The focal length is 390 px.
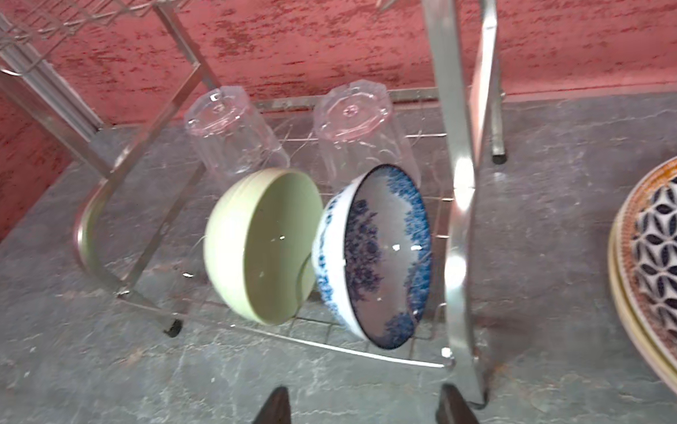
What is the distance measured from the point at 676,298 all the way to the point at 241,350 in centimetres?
35.9

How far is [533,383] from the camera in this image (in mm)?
288

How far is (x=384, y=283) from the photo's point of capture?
320 millimetres

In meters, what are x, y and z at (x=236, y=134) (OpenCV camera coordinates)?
(-0.099, -0.072, 0.384)

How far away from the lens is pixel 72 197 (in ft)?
2.19

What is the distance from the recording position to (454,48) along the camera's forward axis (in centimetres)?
15.4

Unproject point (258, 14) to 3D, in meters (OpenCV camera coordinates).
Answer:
(-0.104, -0.245, 0.504)

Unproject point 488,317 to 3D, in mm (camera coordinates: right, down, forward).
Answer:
(127, 82, 326)

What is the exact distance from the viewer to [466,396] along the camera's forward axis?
0.29 m

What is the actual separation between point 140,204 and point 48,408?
25.9 cm

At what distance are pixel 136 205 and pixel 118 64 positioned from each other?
9.99 inches

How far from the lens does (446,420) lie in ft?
0.28

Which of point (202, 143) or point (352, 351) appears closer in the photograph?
point (352, 351)

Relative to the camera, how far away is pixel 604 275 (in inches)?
12.24

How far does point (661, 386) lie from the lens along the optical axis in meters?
0.26

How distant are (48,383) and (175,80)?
1.445ft

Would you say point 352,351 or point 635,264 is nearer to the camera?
point 635,264

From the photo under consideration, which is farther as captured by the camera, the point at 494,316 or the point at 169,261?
the point at 169,261

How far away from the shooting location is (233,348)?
395mm

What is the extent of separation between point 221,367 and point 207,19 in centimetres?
42.2

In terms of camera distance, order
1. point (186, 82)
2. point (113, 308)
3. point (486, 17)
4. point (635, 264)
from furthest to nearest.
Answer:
point (113, 308) > point (186, 82) > point (486, 17) > point (635, 264)

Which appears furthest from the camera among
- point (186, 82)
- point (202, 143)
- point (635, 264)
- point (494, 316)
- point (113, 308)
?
point (113, 308)

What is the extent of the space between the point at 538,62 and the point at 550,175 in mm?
148
